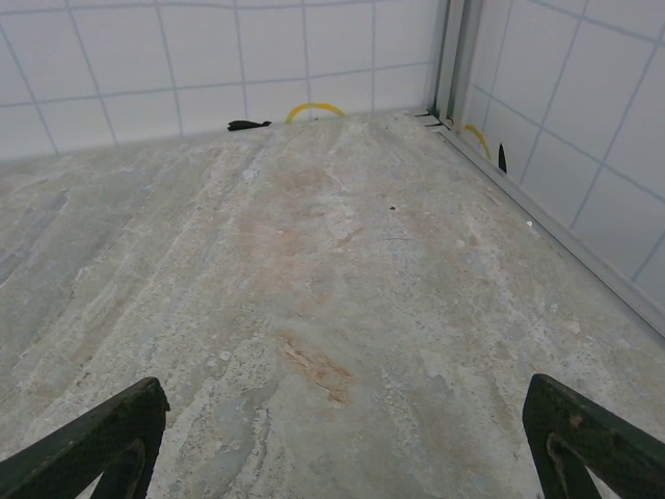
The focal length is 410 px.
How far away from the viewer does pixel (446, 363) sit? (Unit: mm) 213 mm, roughly.
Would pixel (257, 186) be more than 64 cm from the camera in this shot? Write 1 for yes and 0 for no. 0
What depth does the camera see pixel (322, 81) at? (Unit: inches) The depth is 18.4 in.
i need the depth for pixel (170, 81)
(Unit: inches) The depth is 16.7 in.
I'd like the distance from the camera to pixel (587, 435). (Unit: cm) Roughly 7.1 cm from the viewpoint.
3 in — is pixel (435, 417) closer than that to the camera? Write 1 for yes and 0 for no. 0
